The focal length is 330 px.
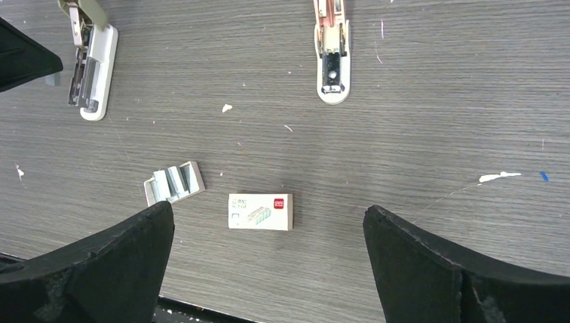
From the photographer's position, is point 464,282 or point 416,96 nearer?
point 464,282

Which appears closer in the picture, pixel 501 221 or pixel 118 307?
pixel 118 307

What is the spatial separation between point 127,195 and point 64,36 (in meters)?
0.21

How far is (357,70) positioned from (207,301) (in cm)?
24.9

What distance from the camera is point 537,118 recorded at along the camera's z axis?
243 mm

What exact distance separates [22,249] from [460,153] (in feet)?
1.55

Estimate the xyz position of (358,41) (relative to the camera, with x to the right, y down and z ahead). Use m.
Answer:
(0.062, -0.102, 0.283)

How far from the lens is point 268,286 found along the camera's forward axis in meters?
0.28

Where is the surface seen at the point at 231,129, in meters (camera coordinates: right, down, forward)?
(-0.050, -0.030, 0.308)

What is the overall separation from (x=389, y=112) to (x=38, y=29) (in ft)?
1.38

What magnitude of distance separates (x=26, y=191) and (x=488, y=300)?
1.528 feet

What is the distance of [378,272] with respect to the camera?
0.426ft

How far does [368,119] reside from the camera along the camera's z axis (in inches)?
10.82

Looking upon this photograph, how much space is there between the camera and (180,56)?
1.082 feet

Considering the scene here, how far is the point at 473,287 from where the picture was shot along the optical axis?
6.9cm

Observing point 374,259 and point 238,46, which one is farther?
point 238,46

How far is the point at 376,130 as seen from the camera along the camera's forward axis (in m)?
0.27

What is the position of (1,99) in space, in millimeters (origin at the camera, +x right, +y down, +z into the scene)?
(-356, -78, 396)

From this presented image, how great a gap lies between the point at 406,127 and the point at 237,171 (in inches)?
5.94

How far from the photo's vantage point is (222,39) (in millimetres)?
318

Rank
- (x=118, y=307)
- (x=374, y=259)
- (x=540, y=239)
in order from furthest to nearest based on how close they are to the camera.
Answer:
(x=540, y=239)
(x=374, y=259)
(x=118, y=307)

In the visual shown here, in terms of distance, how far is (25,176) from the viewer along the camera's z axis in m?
0.38

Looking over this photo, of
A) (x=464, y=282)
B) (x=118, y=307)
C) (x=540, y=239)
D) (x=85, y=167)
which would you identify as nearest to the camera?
(x=464, y=282)
